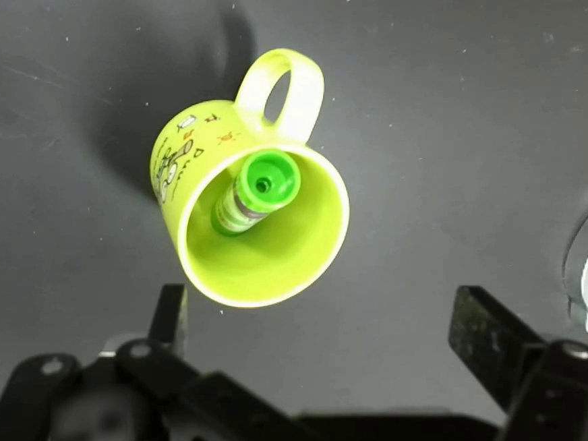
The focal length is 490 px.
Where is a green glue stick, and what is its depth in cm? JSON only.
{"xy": [264, 187], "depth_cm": 23.1}
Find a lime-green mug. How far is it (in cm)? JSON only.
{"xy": [249, 268], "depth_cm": 27.7}
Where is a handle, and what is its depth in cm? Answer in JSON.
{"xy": [282, 61], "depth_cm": 25.2}
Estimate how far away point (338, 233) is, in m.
0.247
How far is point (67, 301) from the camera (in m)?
0.331
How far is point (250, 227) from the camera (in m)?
0.307
